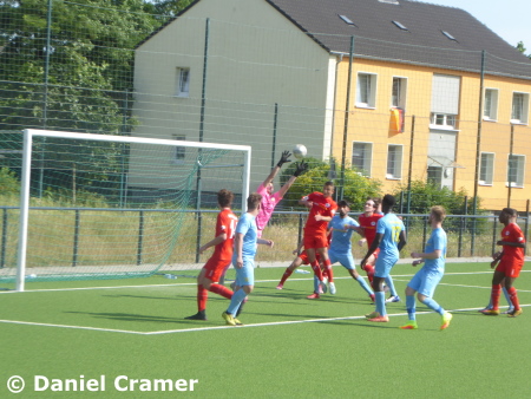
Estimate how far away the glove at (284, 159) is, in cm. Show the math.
Edge pixels: (288, 151), (280, 167)
True size ≈ 32.6 cm
Size in the image = √((288 − 280)² + (167 − 151)²) = 18 px
Focal length ≈ 2190 px
Depth = focal length × true size ÷ size in the image = 2190 × 32.6 ÷ 18 = 3966.3 cm
